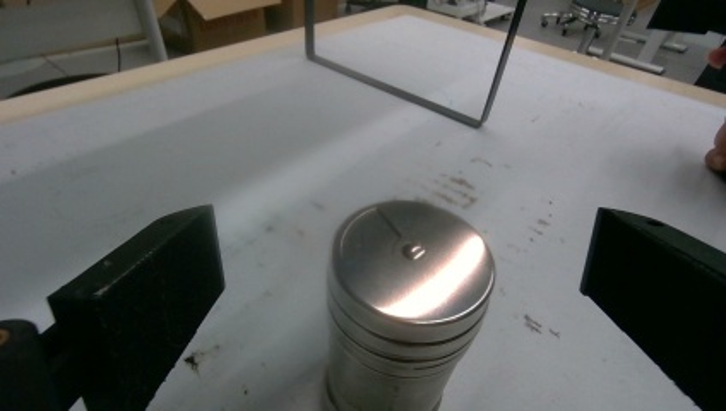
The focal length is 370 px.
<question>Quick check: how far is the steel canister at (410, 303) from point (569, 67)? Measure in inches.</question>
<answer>17.8 in or so.</answer>
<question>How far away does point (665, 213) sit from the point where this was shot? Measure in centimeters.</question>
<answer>Its depth is about 23.8 cm.</answer>
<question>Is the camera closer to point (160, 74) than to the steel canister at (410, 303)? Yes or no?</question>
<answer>no</answer>
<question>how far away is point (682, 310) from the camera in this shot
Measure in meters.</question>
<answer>Somewhere near 0.067 m.</answer>
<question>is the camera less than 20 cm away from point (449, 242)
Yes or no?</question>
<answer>yes</answer>
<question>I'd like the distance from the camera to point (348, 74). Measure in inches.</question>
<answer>14.2 in.</answer>
